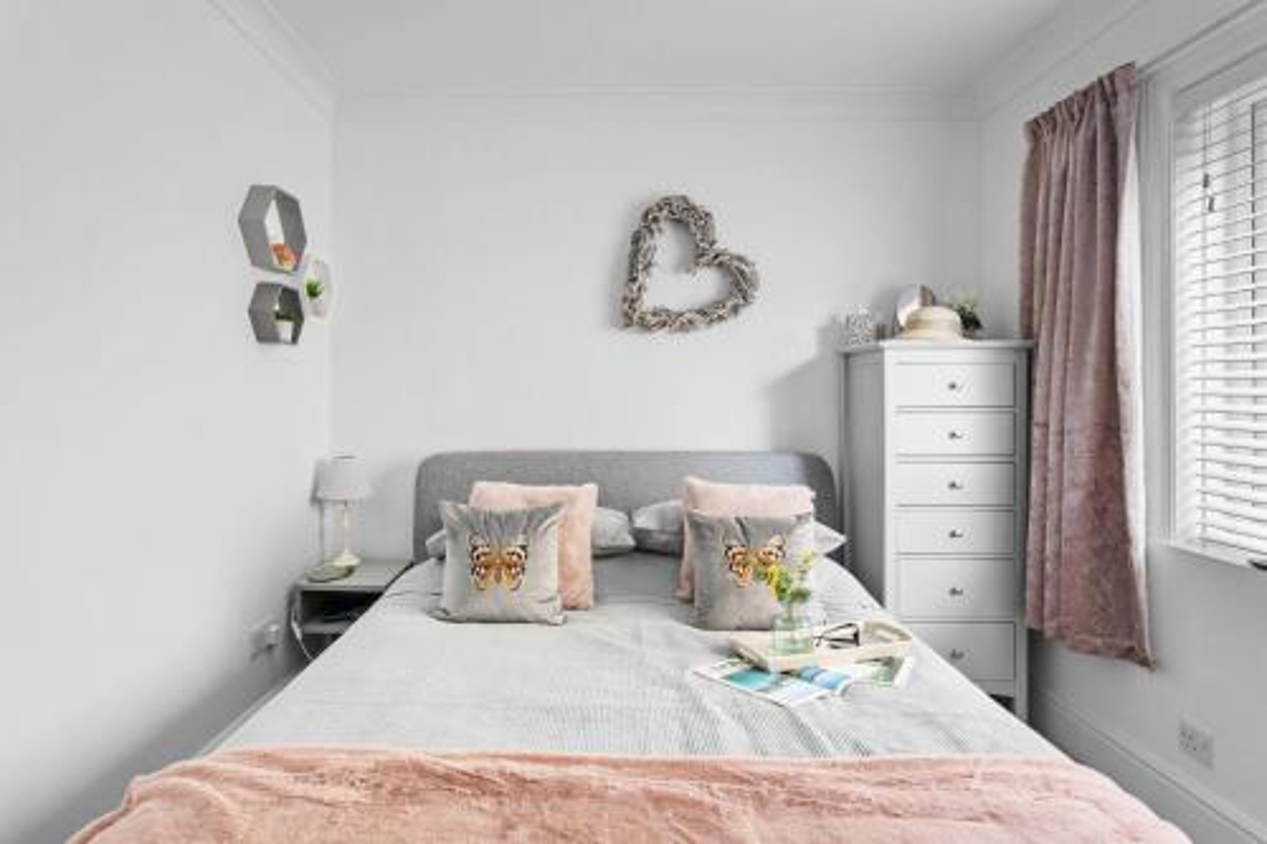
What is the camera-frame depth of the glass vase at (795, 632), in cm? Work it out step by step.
Opposite edges: (793, 604), (793, 654)
Real size parallel to the image plane ≈ 13.7 cm
Size in pixels = 654 - 604 = 50 px
Focal length ≈ 810 px
Depth = focal length · real size / size in pixels = 810 · 13.7 / 50 = 221.9 cm
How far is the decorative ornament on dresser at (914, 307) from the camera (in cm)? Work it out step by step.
Opposite edges: (931, 289), (894, 328)
Real size parallel to the image plane ≈ 23.0 cm
Size in pixels = √((931 - 894)² + (328 - 289)²) = 54 px
Depth = focal length · real size / size in pixels = 810 · 23.0 / 54 = 345.0 cm
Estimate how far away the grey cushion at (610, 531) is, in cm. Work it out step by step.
Opposite edges: (605, 506), (605, 556)
Real size parallel to the image plane ≈ 18.8 cm
Size in pixels = 556 - 506 = 50 px
Depth = focal length · real size / size in pixels = 810 · 18.8 / 50 = 304.6 cm
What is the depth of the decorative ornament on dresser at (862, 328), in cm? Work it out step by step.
Opposite edges: (860, 305), (860, 346)
Real size parallel to the image plane ≈ 17.1 cm
Size in pixels = 346 - 305 = 41 px
Depth = focal length · real size / size in pixels = 810 · 17.1 / 41 = 337.8 cm
